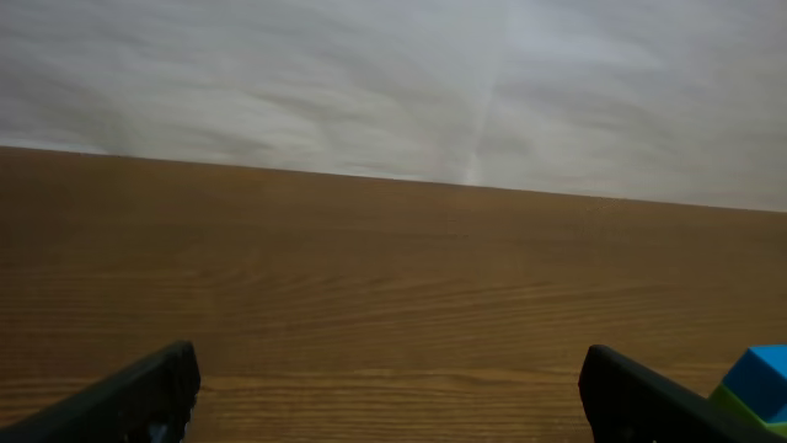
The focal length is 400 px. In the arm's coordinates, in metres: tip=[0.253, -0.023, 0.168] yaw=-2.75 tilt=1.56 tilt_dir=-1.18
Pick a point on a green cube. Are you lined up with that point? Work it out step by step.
Green cube: pixel (735, 403)
Where the gripper would land if it went straight down: below the picture
Error right in the picture ≈ 0.214 m
Error up in the picture ≈ 0.099 m
Picture right, in the arm's axes = (cos(yaw), sin(yaw)) = (cos(-2.75), sin(-2.75)) = (-0.924, -0.382)
Picture up, in the arm's axes = (-sin(yaw), cos(yaw)) = (0.382, -0.924)
Move = error right × picture right + error up × picture up = 0.214 × (-0.924, -0.382) + 0.099 × (0.382, -0.924) = (-0.160, -0.173) m
Goal = tip + move = (0.253, -0.023) + (-0.160, -0.173) = (0.093, -0.196) m
Distance to move = √((-0.160)² + (-0.173)²) = 0.236 m
Lined up (within 0.02 m)? 0.236 ≥ 0.02, so no
